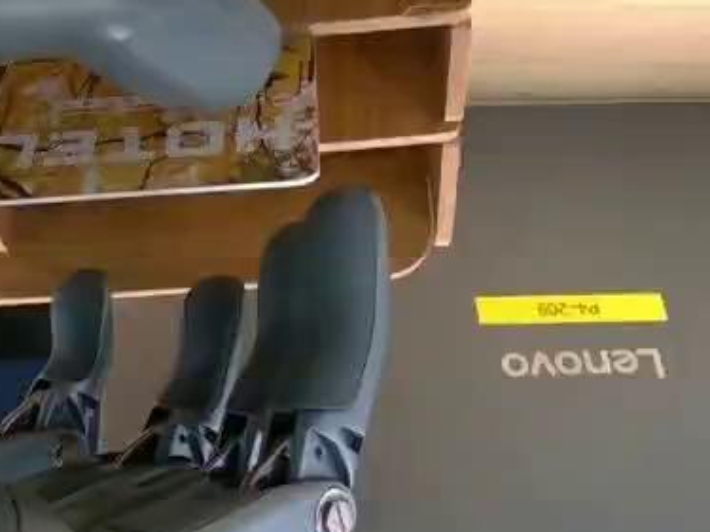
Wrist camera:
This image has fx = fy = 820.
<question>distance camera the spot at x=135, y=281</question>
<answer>18 cm.</answer>
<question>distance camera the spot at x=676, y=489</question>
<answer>29 cm.</answer>
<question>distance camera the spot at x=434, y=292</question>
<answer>32 cm.</answer>
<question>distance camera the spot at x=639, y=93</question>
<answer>38 cm.</answer>
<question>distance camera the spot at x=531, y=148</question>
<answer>37 cm.</answer>
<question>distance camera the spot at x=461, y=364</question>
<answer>31 cm.</answer>
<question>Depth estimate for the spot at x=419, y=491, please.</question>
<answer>28 cm.</answer>
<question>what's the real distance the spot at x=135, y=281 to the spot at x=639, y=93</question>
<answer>28 cm.</answer>
